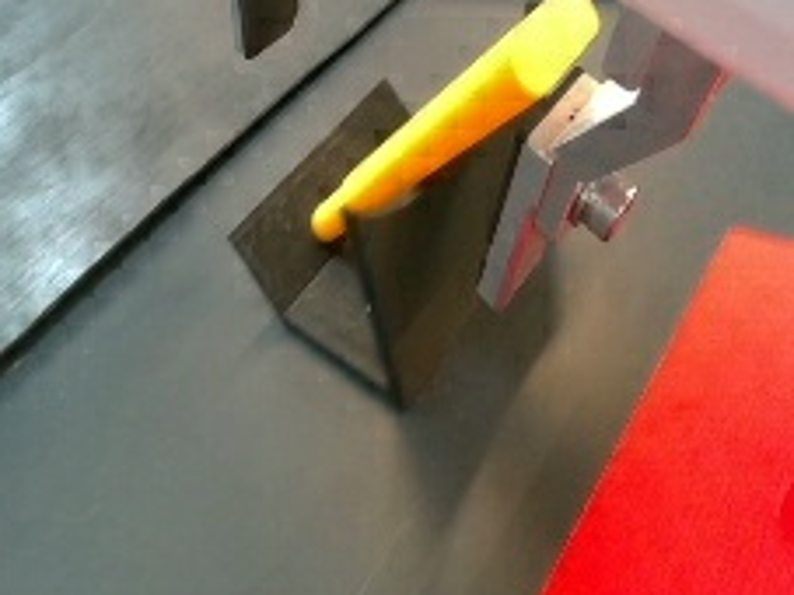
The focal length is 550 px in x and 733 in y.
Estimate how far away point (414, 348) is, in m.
0.214
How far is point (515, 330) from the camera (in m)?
0.226
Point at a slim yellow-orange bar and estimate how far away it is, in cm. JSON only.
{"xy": [533, 57], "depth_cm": 15.1}
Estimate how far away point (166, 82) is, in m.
0.399
